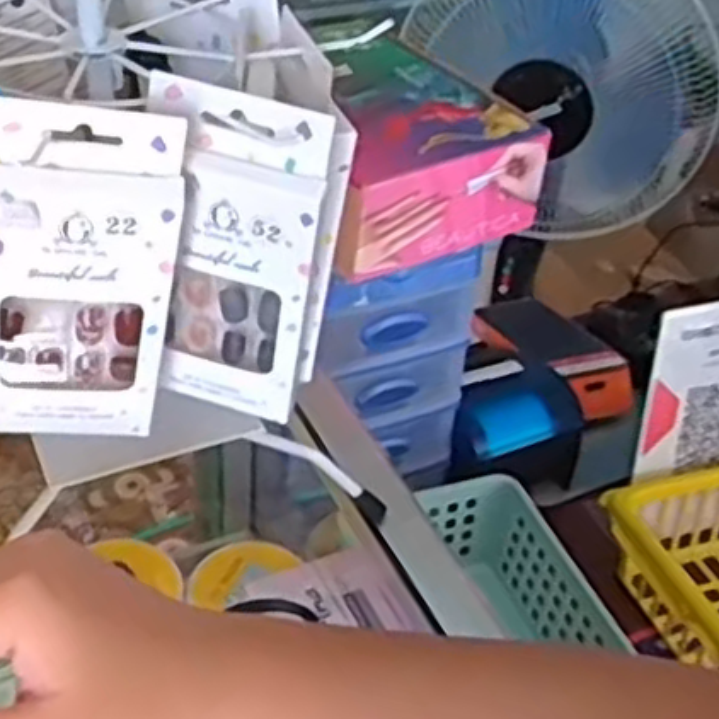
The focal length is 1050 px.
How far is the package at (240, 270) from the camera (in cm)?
39.8
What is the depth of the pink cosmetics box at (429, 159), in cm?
67.2
